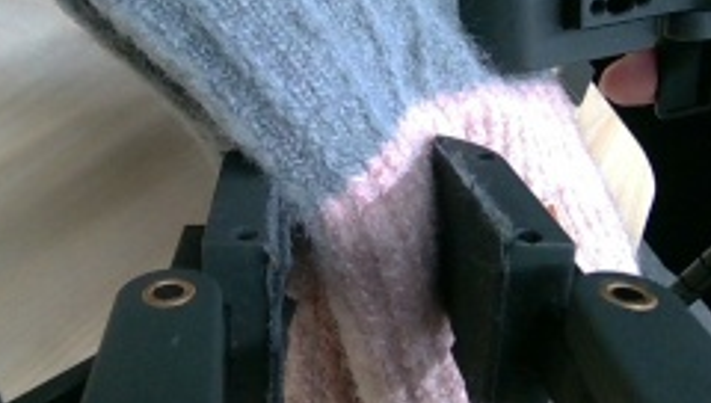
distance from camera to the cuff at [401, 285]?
9.1 centimeters.

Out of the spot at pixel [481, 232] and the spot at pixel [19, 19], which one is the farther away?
The spot at pixel [19, 19].

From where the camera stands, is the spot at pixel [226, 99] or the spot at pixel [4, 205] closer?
The spot at pixel [226, 99].

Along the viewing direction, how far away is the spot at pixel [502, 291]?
7.4 centimeters.

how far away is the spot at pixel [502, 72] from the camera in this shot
12.9 centimeters.

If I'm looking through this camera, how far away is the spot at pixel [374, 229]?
8.9 centimeters.

